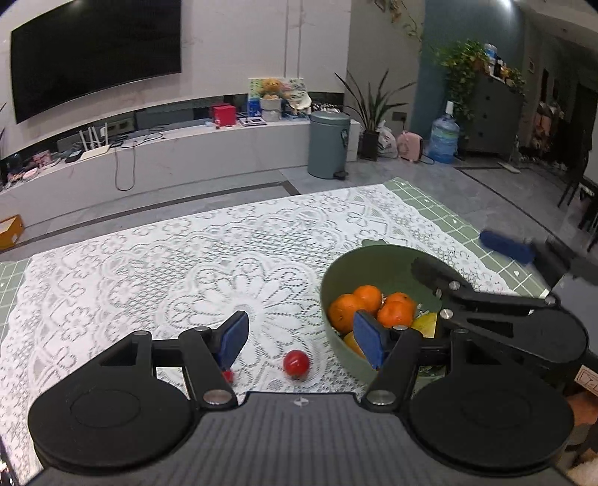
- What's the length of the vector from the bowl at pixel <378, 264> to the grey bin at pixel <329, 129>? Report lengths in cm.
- 138 centimeters.
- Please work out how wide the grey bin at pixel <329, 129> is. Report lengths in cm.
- 23 centimeters.
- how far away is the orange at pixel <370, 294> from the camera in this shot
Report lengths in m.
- 0.34 meters.
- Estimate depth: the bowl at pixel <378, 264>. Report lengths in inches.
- 14 inches.
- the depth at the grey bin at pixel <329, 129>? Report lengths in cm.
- 153 centimeters.
